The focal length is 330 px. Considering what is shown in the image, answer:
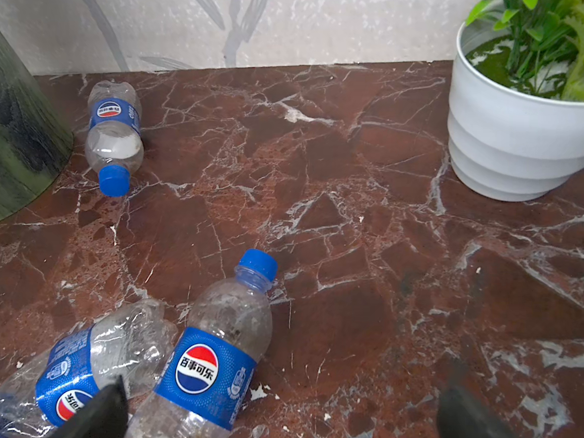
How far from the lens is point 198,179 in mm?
380

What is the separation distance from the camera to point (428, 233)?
0.992 ft

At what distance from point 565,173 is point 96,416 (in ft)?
1.050

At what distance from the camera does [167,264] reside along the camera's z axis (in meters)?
0.324

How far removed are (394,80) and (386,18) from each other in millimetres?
79

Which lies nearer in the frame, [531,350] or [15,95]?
[531,350]

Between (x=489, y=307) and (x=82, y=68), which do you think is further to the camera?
(x=82, y=68)

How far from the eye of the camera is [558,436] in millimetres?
217

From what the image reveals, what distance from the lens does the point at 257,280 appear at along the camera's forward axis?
0.258 metres

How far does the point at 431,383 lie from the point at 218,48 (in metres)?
0.491

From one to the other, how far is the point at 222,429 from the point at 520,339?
0.212 meters

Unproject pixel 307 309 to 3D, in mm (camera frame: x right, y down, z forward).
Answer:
(12, 70, 281)

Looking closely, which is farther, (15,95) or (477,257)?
(15,95)

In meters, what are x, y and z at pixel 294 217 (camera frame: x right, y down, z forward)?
(0.002, -0.002, 0.333)

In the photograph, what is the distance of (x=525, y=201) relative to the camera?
30.5 centimetres

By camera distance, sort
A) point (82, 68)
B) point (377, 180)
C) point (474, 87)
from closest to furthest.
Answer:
1. point (474, 87)
2. point (377, 180)
3. point (82, 68)

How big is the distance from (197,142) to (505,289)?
1.144ft

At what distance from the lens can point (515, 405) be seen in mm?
228

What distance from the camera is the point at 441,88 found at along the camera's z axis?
1.317ft

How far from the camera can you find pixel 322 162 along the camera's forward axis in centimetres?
36.7

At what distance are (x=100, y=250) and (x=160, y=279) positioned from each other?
8.6 centimetres

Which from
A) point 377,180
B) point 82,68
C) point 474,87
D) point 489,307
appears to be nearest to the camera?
point 474,87

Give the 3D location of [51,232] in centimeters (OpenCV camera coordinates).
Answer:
(-27.2, 1.4, 36.9)
